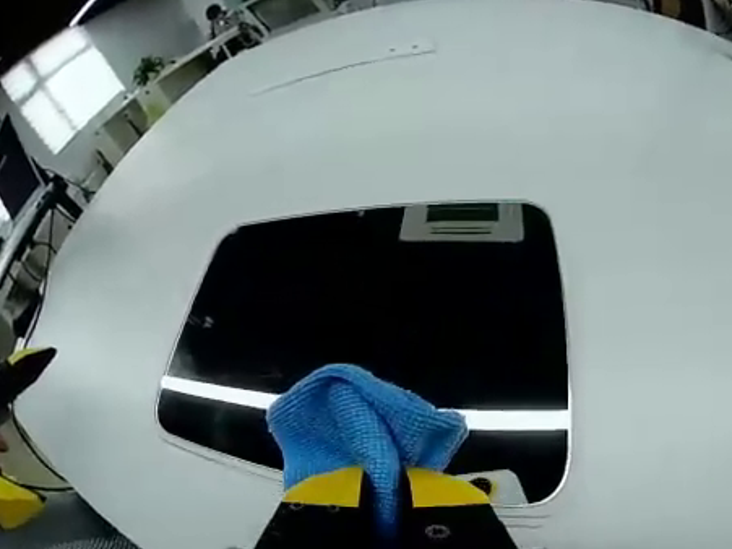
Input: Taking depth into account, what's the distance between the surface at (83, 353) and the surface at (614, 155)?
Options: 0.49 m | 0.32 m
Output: 0.49 m
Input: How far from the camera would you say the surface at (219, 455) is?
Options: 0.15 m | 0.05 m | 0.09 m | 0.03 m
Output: 0.15 m
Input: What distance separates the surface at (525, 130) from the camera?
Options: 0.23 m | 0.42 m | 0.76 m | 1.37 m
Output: 0.23 m
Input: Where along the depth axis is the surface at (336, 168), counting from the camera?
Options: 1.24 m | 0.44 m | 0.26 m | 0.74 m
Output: 0.26 m
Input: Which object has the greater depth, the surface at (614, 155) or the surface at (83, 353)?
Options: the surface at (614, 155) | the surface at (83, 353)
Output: the surface at (83, 353)
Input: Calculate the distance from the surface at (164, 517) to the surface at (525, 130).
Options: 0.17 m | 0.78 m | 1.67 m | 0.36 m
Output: 0.36 m
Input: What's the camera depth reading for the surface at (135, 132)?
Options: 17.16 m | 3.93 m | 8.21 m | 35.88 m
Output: 3.93 m
